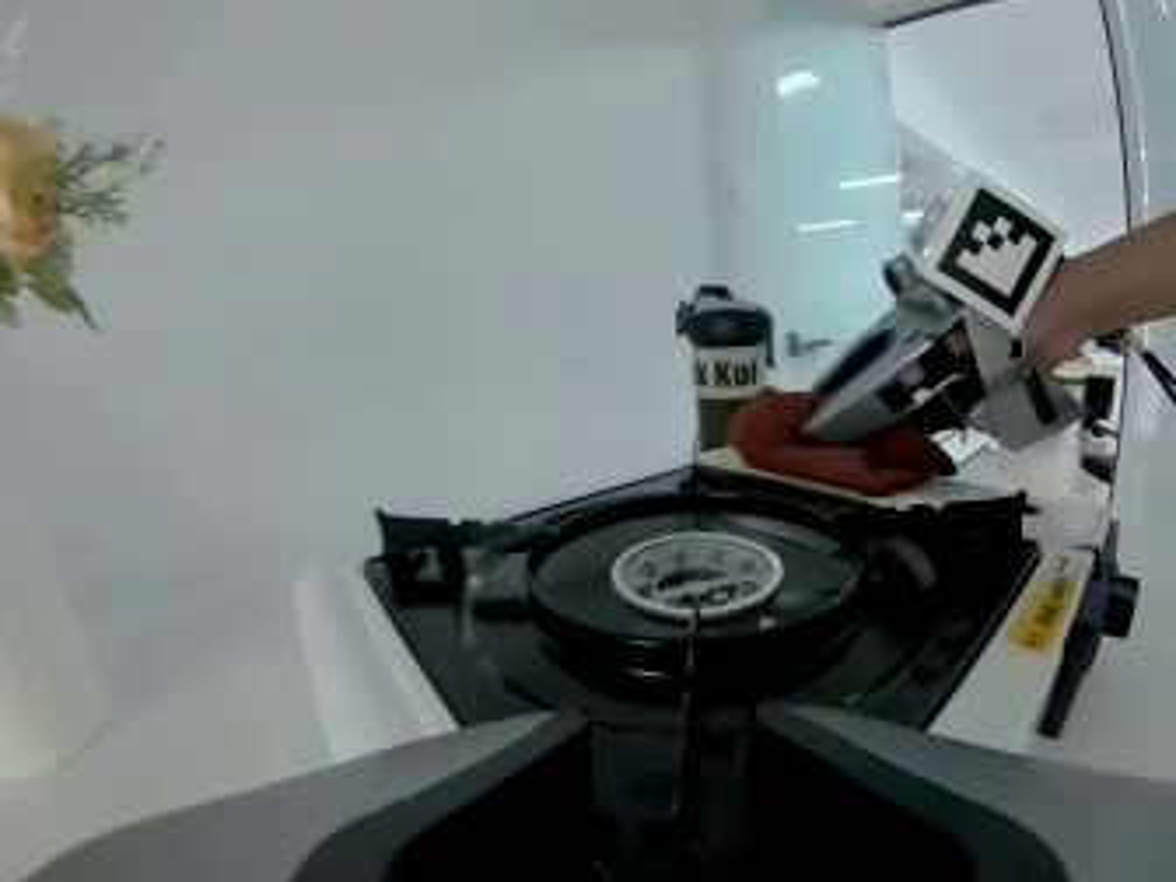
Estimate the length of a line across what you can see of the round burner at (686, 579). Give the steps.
Physical size ≈ 5.6 cm
Edge pixels: (614, 585), (782, 573)
Size in pixels = √((782 - 614)² + (585 - 573)²) = 168 px
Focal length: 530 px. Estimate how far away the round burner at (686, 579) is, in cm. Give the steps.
Depth = focal length × physical size / size in pixels = 530 × 5.6 / 168 = 17.7 cm
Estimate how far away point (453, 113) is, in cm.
83.0
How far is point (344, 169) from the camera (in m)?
0.73
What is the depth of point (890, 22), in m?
1.69
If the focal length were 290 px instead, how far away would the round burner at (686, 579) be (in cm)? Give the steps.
Depth = focal length × physical size / size in pixels = 290 × 5.6 / 168 = 9.7 cm
